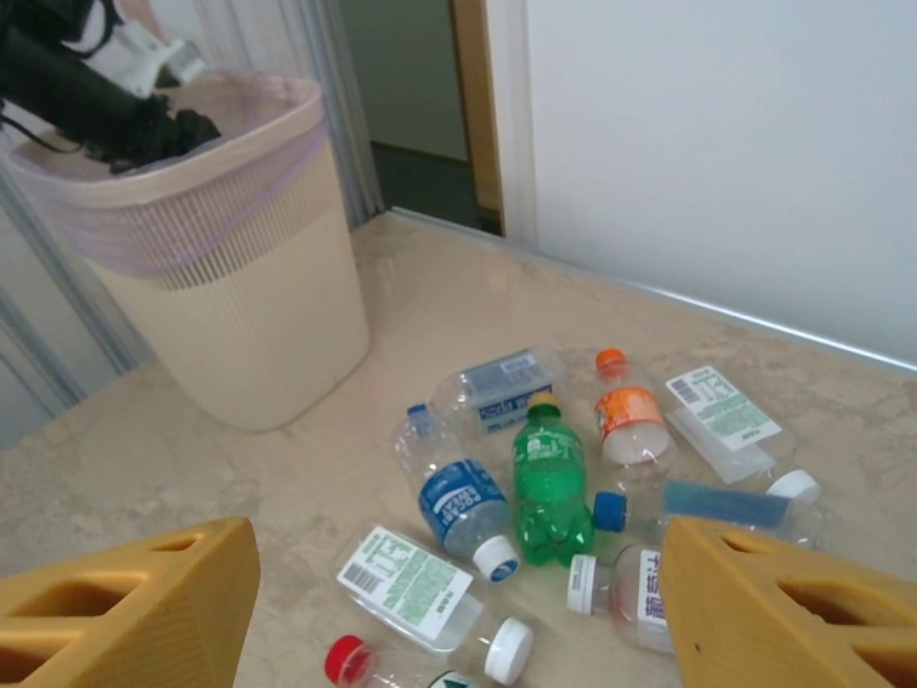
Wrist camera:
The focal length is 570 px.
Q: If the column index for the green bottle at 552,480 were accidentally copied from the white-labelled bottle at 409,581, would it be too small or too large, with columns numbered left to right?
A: too small
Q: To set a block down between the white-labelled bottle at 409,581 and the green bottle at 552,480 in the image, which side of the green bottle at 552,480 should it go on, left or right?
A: left
